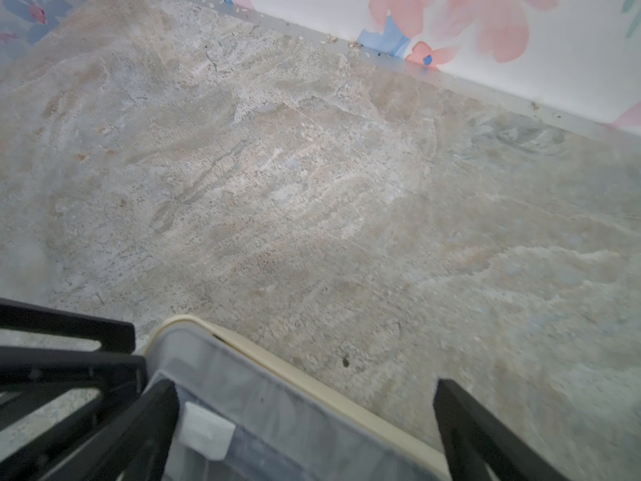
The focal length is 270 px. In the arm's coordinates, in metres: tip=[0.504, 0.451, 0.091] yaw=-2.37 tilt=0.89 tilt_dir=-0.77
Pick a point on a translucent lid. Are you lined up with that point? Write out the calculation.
Translucent lid: at (277, 399)
Going straight down, the gripper lands at: (314, 392)
Offset right in the picture ≈ -0.013 m
Offset up in the picture ≈ -0.002 m
Picture right, in the arm's axes = (cos(yaw), sin(yaw)) = (cos(-2.37), sin(-2.37)) = (-0.717, -0.697)
Picture up, in the arm's axes = (-sin(yaw), cos(yaw)) = (0.697, -0.717)
Move = offset right · picture right + offset up · picture up = -0.013 · (-0.717, -0.697) + (-0.002) · (0.697, -0.717) = (0.008, 0.010) m
Goal = tip + move = (0.504, 0.451) + (0.008, 0.010) = (0.512, 0.461) m
Length of the move = √(0.008² + 0.010²) = 0.013 m
Lined up (within 0.02 m)? 0.013 < 0.02, so yes
